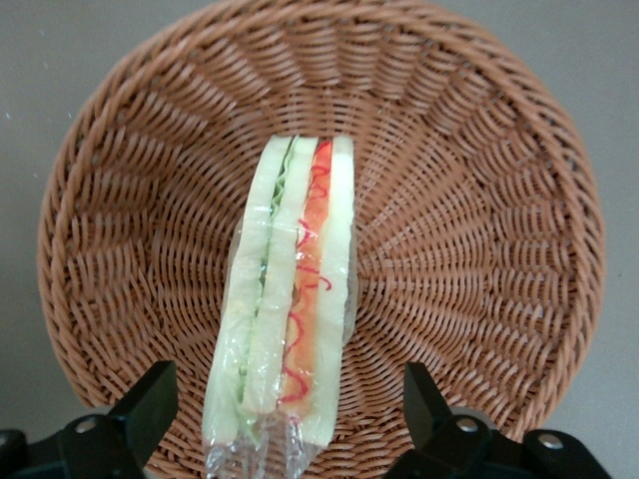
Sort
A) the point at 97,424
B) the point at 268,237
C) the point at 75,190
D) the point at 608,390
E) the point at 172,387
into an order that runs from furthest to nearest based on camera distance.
the point at 608,390, the point at 75,190, the point at 268,237, the point at 172,387, the point at 97,424

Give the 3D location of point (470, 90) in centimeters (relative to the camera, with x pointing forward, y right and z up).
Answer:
(19.2, 7.4, 7.7)

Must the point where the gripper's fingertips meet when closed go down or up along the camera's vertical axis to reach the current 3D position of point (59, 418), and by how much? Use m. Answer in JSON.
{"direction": "down", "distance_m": 0.071}

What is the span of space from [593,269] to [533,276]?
3.0cm

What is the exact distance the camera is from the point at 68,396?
27.0 cm

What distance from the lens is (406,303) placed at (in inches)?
9.73

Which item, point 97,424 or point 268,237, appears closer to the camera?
point 97,424

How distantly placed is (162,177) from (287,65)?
0.321 ft

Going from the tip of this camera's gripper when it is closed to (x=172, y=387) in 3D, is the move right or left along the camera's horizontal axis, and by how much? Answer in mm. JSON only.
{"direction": "left", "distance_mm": 45}

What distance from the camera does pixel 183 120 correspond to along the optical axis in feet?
0.697

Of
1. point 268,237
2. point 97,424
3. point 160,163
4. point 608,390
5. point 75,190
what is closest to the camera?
point 97,424

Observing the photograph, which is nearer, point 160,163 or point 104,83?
point 104,83

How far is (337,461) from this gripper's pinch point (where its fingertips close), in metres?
0.127

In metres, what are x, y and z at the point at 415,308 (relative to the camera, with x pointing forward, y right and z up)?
(0.248, 0.060, -0.041)

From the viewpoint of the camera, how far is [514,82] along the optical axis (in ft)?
0.593

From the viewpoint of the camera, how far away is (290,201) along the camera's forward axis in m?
0.179

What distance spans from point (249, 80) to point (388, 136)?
0.276ft

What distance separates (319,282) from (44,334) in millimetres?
216

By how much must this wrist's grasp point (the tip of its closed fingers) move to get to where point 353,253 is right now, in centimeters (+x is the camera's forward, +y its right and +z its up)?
(2.8, 2.8, 4.8)

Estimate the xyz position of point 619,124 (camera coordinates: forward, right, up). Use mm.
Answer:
(241, 186, 76)

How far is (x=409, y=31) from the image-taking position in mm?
181

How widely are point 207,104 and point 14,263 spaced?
0.168 meters

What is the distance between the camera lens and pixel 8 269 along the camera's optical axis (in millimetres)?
251

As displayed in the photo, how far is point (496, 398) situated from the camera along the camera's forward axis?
0.231 meters

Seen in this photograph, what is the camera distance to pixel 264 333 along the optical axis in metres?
0.147

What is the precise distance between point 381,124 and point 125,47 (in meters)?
0.157
